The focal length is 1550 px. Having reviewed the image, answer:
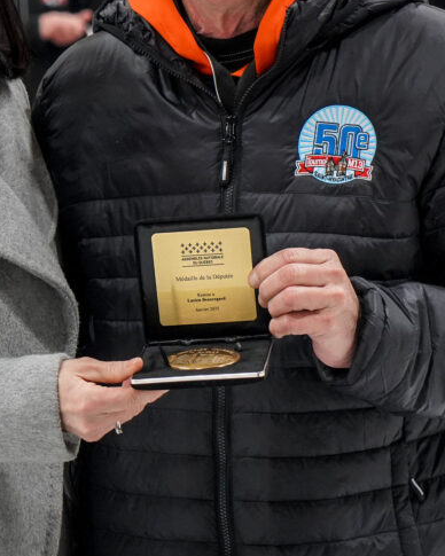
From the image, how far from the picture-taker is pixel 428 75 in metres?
1.55

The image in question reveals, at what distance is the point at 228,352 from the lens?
4.60 feet

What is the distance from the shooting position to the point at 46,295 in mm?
1523

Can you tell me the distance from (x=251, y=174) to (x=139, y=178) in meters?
0.12

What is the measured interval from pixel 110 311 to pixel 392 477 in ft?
1.08

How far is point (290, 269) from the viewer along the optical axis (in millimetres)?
1360

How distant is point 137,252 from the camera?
4.73 ft

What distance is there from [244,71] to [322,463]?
15.7 inches

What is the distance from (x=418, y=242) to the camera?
5.17 ft

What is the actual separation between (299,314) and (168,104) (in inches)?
12.1

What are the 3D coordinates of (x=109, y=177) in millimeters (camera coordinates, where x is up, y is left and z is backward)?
(105, 117, -1604)

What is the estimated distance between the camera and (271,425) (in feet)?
5.06

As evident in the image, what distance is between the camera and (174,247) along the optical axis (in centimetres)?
143

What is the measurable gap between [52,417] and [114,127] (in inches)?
15.2

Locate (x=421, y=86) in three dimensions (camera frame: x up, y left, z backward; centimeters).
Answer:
(19, -20, -154)

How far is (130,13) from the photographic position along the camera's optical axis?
1654 mm

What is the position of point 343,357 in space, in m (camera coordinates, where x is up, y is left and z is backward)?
(-0.07, -0.11, -1.44)

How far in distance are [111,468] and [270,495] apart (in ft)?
0.57
